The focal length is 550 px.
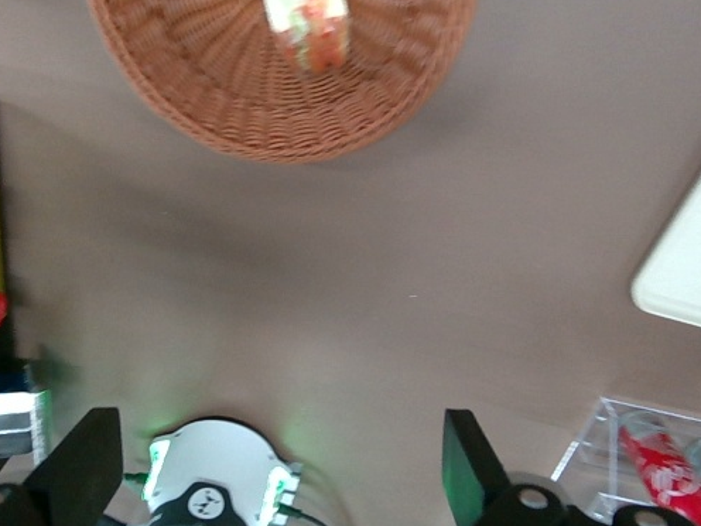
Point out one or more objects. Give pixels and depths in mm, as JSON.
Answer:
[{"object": "basket", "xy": [197, 106], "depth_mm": 460}, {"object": "bottle rack", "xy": [602, 463], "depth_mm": 705}]

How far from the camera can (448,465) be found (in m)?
0.144

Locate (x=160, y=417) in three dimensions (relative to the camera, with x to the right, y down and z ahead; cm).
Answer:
(-24.8, 20.1, 71.1)

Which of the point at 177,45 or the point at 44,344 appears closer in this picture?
the point at 177,45

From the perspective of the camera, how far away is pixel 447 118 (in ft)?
1.616

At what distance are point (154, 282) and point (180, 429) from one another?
0.697ft

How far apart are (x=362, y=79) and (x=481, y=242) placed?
0.203 m

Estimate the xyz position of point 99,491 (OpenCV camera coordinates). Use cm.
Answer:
(-6.2, 5.6, 13.5)

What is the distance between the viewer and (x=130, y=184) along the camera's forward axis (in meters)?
0.542

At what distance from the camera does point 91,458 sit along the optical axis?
129mm

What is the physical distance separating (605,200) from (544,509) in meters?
0.482

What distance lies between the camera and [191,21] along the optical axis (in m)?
0.451

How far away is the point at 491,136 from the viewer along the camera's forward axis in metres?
0.500

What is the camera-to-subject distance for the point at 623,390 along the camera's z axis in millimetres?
648

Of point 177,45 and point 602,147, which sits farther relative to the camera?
point 602,147

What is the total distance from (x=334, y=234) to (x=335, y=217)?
0.063 ft

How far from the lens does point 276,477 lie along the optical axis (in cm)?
71.1

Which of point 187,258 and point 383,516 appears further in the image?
point 383,516
